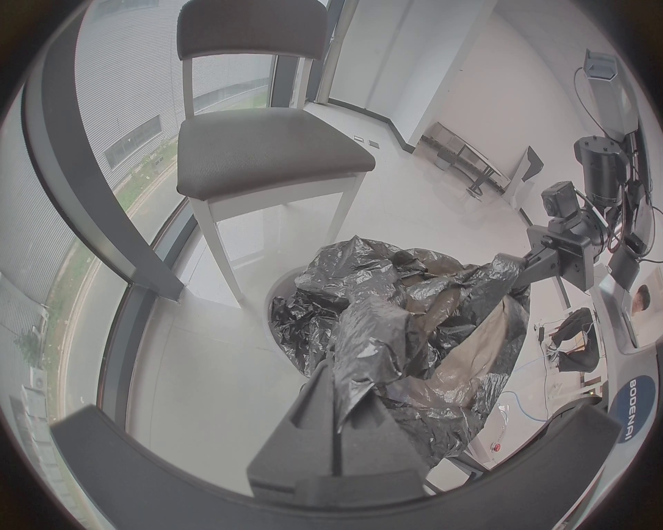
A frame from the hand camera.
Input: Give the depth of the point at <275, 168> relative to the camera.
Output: About 24 cm.
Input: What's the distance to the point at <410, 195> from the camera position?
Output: About 123 cm.
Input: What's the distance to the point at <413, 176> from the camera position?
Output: About 146 cm.
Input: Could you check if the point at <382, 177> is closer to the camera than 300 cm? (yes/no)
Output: Yes.
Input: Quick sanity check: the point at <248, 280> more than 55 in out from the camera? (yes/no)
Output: No.
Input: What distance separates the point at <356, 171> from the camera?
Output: About 33 cm.
